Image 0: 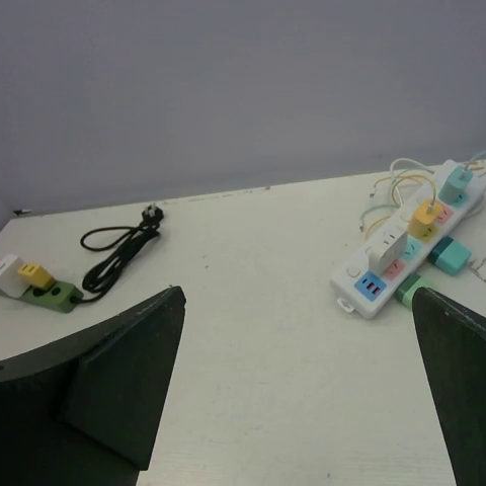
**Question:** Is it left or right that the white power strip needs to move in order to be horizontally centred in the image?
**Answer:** left

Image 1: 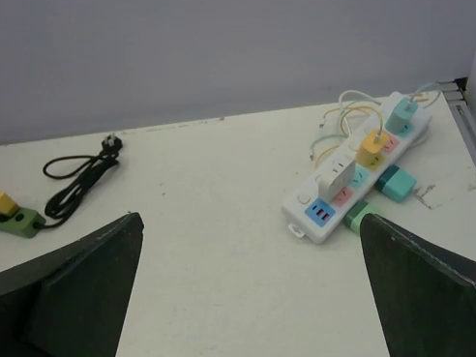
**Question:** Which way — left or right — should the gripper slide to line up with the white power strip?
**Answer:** right

